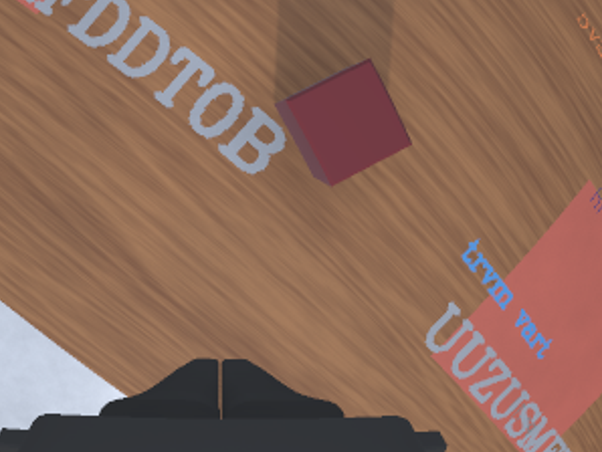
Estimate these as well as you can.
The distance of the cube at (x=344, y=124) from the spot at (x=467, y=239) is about nine centimetres.
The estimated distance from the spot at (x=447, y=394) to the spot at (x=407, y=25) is eighteen centimetres.
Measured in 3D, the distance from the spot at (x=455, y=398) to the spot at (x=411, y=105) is fifteen centimetres.
